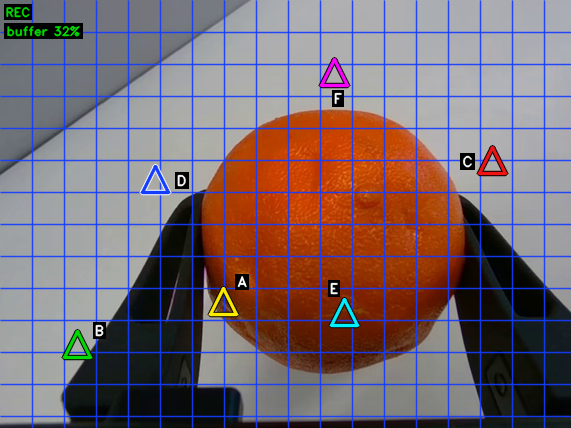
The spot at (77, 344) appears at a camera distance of 0.212 metres.
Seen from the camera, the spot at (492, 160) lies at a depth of 0.230 metres.
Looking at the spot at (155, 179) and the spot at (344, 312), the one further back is the spot at (155, 179).
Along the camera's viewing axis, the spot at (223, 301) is 0.095 metres out.
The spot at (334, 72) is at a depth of 0.256 metres.
